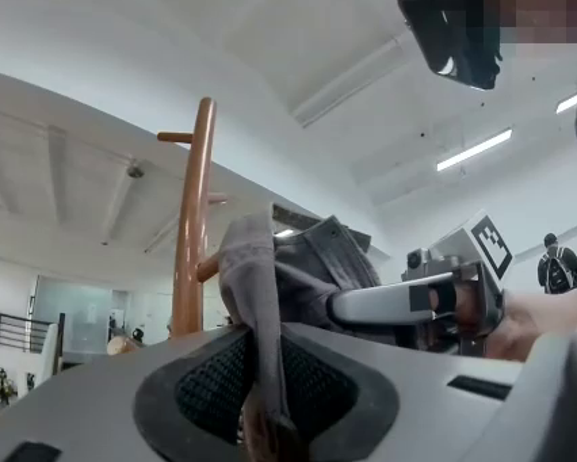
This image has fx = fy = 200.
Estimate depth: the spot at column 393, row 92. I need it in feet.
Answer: About 6.8ft.
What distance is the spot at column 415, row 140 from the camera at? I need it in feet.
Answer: Somewhere near 9.0ft.
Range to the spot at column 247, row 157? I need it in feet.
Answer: Estimated at 3.7ft.
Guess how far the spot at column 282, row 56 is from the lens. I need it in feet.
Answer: I'd estimate 5.5ft.
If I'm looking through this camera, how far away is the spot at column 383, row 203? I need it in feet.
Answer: That's 13.5ft.
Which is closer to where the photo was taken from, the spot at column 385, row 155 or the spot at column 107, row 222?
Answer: The spot at column 385, row 155 is closer.
